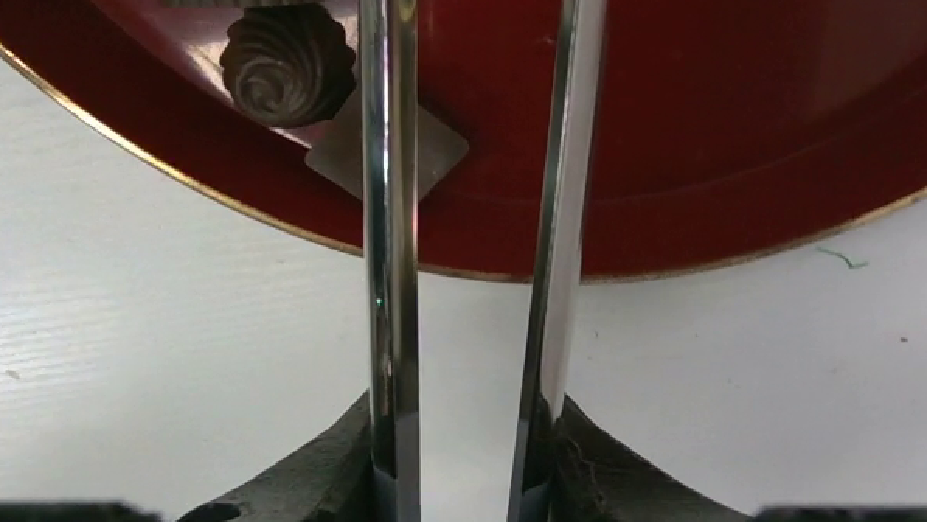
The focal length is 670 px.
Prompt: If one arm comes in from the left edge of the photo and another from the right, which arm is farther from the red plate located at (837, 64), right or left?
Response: left

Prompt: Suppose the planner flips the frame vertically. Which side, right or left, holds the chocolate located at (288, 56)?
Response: left

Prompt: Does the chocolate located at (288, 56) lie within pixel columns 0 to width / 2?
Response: yes

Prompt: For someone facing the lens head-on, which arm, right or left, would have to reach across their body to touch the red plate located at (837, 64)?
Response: right

